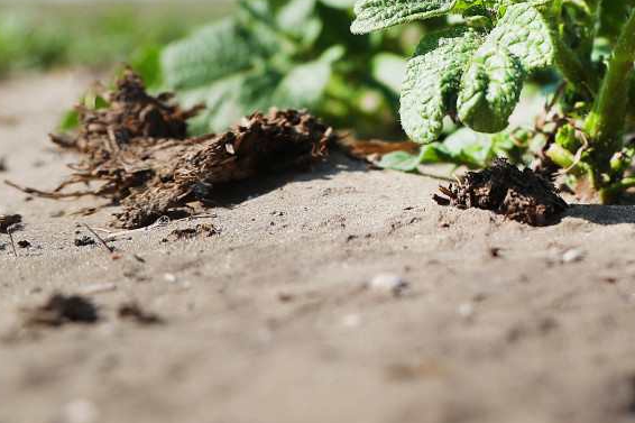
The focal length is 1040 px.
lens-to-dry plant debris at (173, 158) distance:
12 inches
